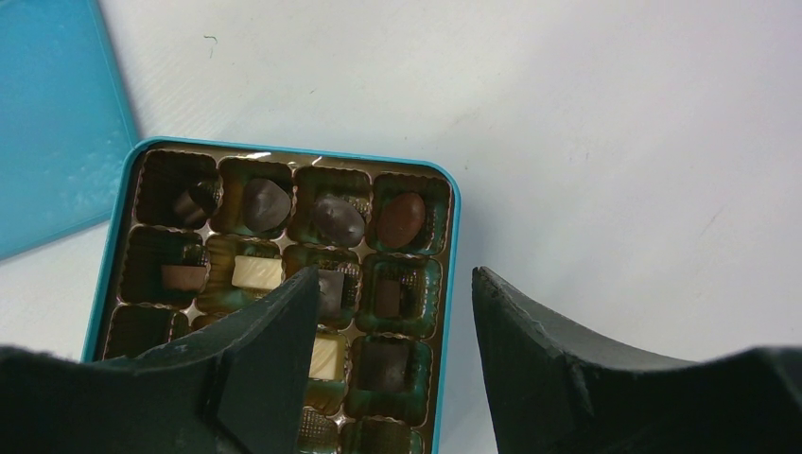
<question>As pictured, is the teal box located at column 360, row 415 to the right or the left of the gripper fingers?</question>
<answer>Left</answer>
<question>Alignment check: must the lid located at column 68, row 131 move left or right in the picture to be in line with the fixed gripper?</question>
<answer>Right</answer>
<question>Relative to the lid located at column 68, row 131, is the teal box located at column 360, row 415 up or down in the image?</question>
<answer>Down</answer>
